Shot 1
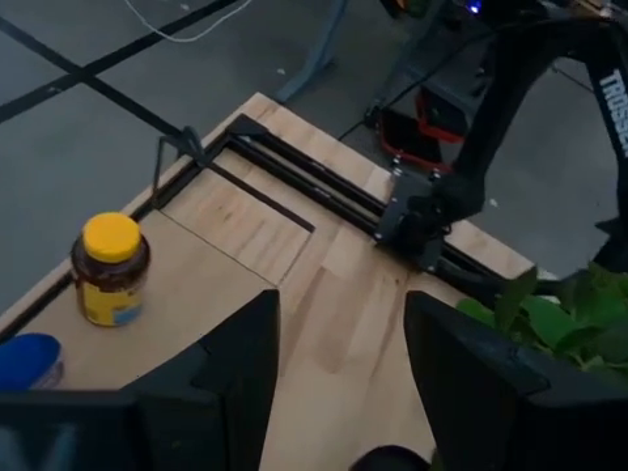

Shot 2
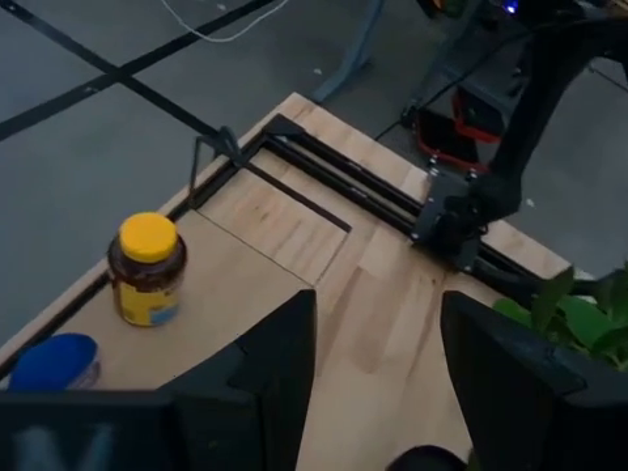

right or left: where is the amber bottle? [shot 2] left
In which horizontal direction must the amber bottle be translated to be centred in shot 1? right
